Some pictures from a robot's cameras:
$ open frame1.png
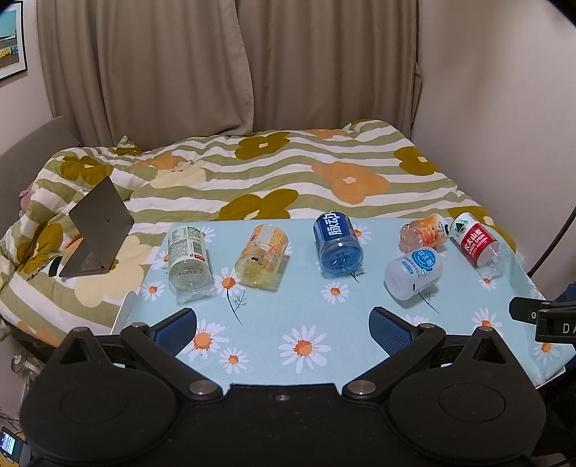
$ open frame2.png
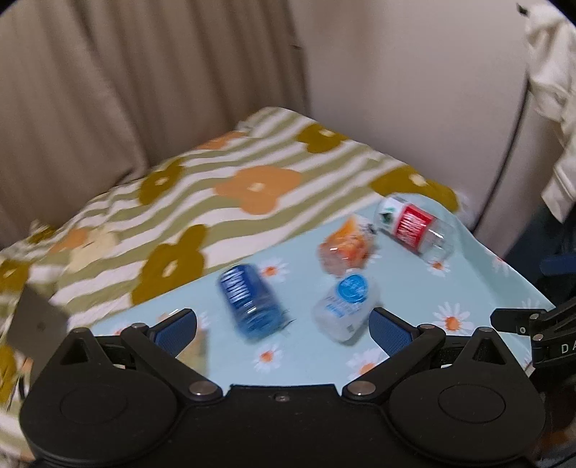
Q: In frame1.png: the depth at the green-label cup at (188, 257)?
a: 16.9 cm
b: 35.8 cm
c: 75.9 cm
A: b: 35.8 cm
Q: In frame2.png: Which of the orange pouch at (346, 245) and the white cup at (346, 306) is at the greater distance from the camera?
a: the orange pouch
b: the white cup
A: a: the orange pouch
